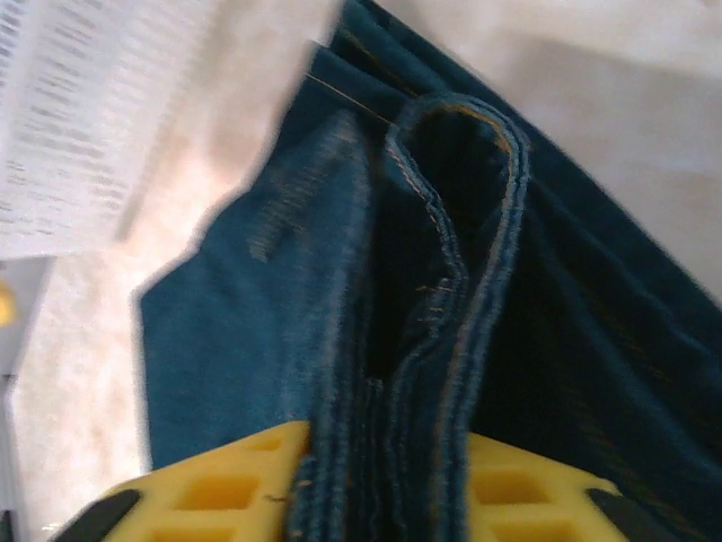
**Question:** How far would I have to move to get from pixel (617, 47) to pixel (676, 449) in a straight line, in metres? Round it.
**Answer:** 0.12 metres or so.

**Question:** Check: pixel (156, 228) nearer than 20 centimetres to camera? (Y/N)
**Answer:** N

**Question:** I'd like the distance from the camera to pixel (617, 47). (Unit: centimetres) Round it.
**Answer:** Its depth is about 14 centimetres.

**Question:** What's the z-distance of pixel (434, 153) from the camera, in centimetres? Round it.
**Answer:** Close to 15 centimetres.

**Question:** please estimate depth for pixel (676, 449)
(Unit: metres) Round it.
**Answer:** Close to 0.10 metres.

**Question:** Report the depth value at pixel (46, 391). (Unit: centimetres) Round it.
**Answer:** It's about 49 centimetres away.

